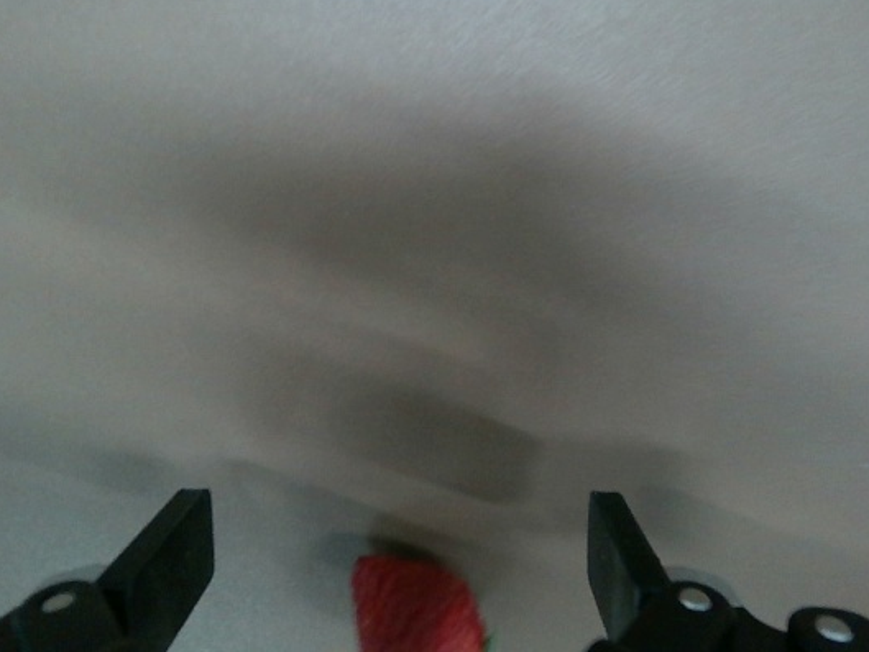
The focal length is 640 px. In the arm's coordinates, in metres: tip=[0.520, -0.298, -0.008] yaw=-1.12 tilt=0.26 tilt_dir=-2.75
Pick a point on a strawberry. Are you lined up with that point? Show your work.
Strawberry: pixel (413, 606)
Going straight down, the gripper lands at: (402, 505)
Error right in the picture ≈ 0.002 m
Error up in the picture ≈ -0.019 m
Picture right, in the arm's axes = (cos(yaw), sin(yaw)) = (cos(-1.12), sin(-1.12)) = (0.436, -0.900)
Picture up, in the arm's axes = (-sin(yaw), cos(yaw)) = (0.900, 0.436)
Move = error right × picture right + error up × picture up = 0.002 × (0.436, -0.900) + (-0.019) × (0.900, 0.436) = (-0.016, -0.010) m
New position = tip + move = (0.520, -0.298) + (-0.016, -0.010) = (0.504, -0.308) m
Distance to move = √((-0.016)² + (-0.010)²) = 0.019 m
Lined up (within 0.02 m)? 0.019 < 0.02, so yes
